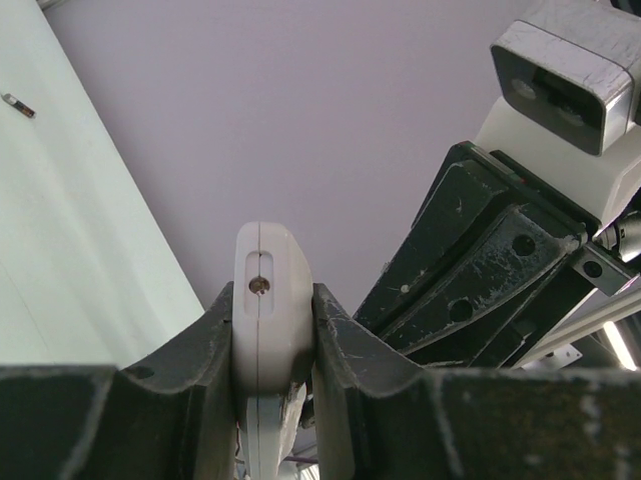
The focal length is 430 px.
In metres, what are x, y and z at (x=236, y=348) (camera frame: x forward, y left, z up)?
(0.099, 0.020, -0.025)

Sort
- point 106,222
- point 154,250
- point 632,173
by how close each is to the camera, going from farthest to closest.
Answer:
point 154,250, point 106,222, point 632,173

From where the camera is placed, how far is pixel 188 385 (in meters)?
0.07

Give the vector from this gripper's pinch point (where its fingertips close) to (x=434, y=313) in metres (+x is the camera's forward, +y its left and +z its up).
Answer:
(0.022, -0.058, -0.009)

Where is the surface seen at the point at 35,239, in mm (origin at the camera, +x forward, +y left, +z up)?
(410, 288, 1)

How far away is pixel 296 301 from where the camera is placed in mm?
104

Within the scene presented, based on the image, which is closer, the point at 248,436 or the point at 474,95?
the point at 248,436

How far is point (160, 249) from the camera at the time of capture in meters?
0.73

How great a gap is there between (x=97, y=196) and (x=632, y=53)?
0.62 metres

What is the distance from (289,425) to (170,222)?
2.419 ft

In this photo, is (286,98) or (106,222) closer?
(106,222)

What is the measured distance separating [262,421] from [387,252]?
28.55 inches

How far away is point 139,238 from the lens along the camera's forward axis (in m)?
0.67

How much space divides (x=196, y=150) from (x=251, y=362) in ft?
2.51

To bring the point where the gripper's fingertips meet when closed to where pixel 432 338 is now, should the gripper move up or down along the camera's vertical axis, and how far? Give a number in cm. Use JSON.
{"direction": "down", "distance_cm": 1.9}

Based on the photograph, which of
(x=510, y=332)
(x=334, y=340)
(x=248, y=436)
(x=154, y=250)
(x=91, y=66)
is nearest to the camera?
(x=334, y=340)

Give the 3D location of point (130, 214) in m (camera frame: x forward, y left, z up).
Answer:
(0.675, 0.308, 0.042)

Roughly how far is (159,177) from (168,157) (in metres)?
0.04

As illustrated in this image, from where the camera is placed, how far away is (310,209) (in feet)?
2.68

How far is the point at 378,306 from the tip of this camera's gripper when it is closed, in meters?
0.05

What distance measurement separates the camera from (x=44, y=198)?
460mm

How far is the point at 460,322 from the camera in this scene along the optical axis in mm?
167

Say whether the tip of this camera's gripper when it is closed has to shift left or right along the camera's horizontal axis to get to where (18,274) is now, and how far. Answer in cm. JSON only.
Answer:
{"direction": "left", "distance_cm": 25.8}

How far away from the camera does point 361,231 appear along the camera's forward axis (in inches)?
32.38

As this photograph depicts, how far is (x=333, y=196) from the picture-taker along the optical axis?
81.7cm

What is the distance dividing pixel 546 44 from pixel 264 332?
0.12m

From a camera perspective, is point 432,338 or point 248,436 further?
point 432,338
